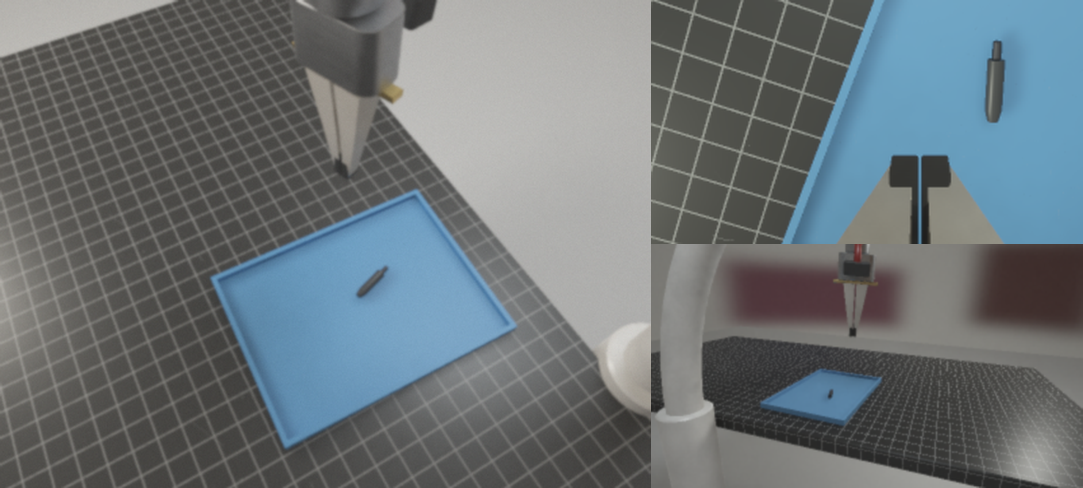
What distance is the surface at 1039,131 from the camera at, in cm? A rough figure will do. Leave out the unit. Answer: 28
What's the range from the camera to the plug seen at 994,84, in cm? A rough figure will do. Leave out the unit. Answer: 26
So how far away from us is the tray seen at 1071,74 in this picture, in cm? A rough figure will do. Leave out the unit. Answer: 26
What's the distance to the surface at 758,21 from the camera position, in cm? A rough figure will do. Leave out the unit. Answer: 27
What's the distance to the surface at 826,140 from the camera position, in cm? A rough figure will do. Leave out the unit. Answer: 28
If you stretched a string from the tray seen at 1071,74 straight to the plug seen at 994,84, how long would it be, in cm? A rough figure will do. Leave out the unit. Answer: 5
